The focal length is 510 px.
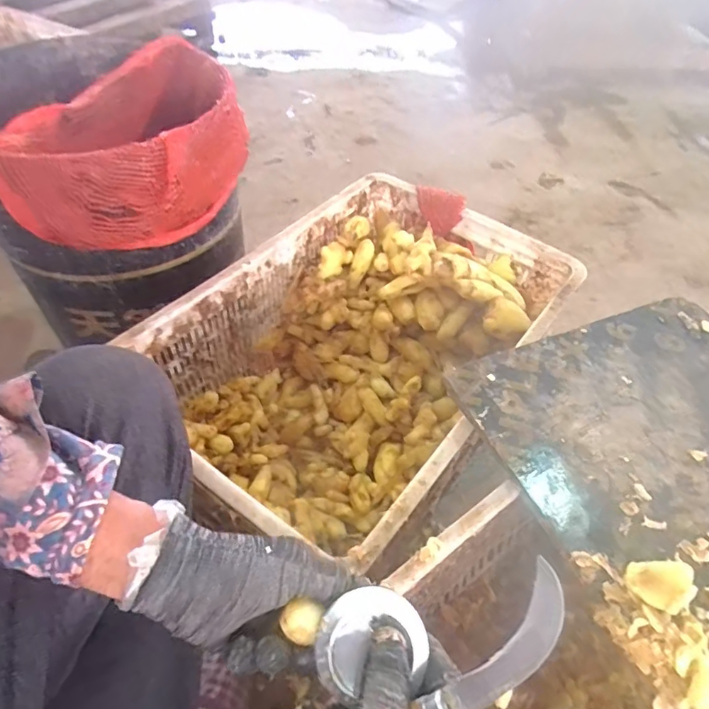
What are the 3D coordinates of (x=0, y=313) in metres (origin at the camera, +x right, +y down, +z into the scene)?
(-0.678, -0.079, 0.980)

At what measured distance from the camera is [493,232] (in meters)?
0.725

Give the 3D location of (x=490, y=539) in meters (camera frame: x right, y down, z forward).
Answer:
(0.108, 0.148, 0.408)

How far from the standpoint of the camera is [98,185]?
0.526m

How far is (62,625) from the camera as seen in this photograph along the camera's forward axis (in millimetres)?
326

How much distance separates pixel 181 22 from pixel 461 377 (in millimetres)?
1841

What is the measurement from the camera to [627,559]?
0.385 meters

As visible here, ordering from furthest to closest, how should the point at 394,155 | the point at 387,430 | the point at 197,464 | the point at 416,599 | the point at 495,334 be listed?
the point at 394,155 → the point at 387,430 → the point at 495,334 → the point at 197,464 → the point at 416,599

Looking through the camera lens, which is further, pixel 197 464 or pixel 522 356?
pixel 522 356

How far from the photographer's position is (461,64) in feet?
6.916

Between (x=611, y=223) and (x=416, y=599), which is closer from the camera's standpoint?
(x=416, y=599)

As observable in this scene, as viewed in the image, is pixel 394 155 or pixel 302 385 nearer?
pixel 302 385

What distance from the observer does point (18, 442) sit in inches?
12.23

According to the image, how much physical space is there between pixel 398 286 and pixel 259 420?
0.279 metres

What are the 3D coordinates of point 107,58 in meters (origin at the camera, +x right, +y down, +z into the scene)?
(-0.358, -0.429, 0.742)

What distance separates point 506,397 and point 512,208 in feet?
2.954

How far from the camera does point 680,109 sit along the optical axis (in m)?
1.814

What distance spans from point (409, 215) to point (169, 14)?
1455mm

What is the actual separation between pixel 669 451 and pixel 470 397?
180 millimetres

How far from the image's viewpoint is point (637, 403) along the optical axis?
49.5 cm

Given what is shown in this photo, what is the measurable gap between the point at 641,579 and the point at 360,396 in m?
0.427

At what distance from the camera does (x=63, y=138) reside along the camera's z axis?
0.655 m

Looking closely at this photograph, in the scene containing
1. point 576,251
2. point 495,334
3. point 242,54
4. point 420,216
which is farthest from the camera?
point 242,54
